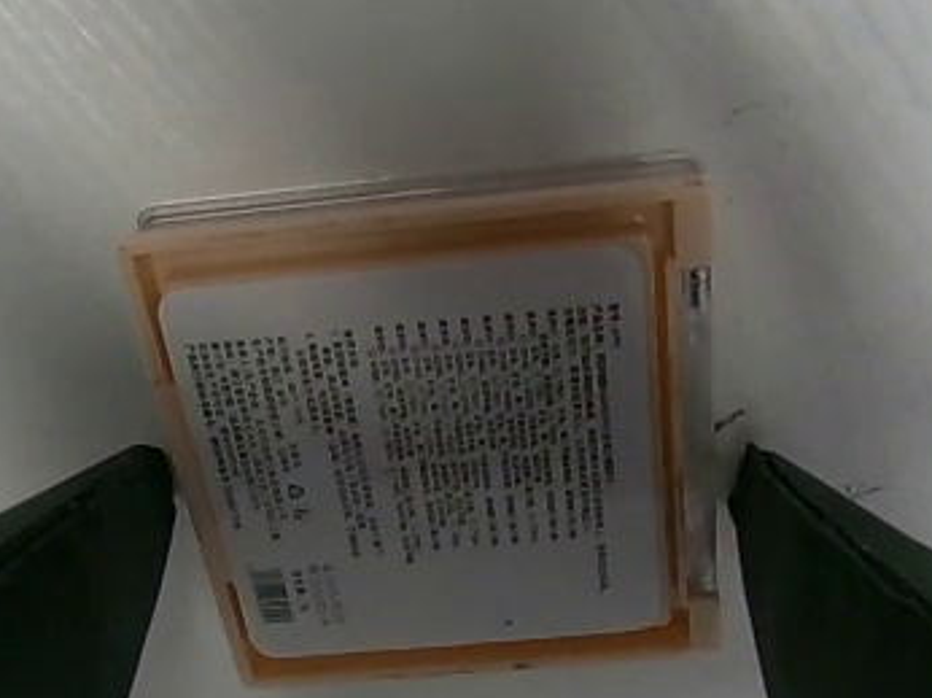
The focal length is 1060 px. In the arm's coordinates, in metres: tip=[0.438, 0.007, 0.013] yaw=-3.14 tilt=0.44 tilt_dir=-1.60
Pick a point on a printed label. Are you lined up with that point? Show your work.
Printed label: pixel (426, 437)
Going straight down, the gripper lands at: (451, 470)
Offset right in the image ~ -0.003 m
Offset up in the image ~ 0.011 m
Image right, in the arm's axes = (cos(yaw), sin(yaw)) = (cos(-3.14), sin(-3.14)) = (-1.000, -0.002)
Image up, in the arm's axes = (-sin(yaw), cos(yaw)) = (0.002, -1.000)
Move = offset right * image right + offset up * image up = -0.003 * (-1.000, -0.002) + 0.011 * (0.002, -1.000) = (0.003, -0.011) m
New position = tip + move = (0.438, 0.007) + (0.003, -0.011) = (0.441, -0.004) m
Length of the move = sqrt(0.003**2 + (-0.011)**2) = 0.011 m
Lined up (within 0.02 m)? 0.011 < 0.02, so yes
